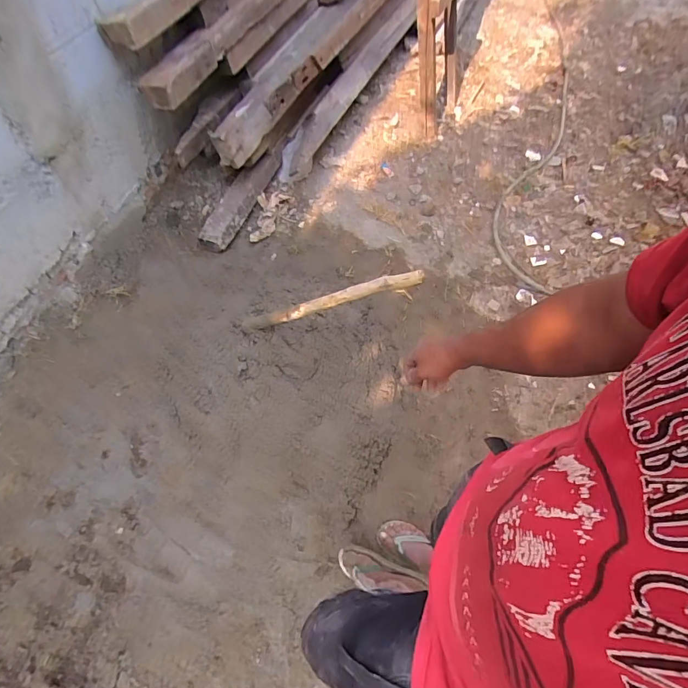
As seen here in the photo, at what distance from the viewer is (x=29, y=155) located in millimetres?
1260

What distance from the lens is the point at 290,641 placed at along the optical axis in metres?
1.142

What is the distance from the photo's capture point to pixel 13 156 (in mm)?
1225

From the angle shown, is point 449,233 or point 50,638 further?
point 449,233

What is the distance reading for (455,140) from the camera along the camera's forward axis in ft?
7.313

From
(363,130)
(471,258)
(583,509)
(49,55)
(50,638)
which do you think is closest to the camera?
(583,509)

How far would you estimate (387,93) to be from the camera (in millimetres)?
2280

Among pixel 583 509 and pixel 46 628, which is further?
pixel 46 628

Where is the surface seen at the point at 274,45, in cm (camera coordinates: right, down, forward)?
(-34.5, -147.0, 204.5)

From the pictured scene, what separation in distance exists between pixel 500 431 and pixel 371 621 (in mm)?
1037

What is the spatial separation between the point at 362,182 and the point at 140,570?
1.767 metres

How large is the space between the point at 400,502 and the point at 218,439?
60.6cm

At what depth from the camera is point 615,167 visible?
7.604ft

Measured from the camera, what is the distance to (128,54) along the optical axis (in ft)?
4.496

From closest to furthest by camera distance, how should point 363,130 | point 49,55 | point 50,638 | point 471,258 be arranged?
point 50,638
point 49,55
point 471,258
point 363,130

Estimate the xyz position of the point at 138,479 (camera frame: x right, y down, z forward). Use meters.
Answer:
(-0.659, 0.434, 1.322)

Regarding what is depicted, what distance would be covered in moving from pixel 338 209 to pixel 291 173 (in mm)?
257

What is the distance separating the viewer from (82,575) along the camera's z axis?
1.187 m

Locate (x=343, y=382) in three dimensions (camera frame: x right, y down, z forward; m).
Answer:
(-0.004, 0.123, 1.326)

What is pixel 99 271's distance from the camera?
1638mm

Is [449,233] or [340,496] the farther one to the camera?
[449,233]

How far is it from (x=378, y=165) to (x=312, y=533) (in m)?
1.649

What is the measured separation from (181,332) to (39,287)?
509 millimetres
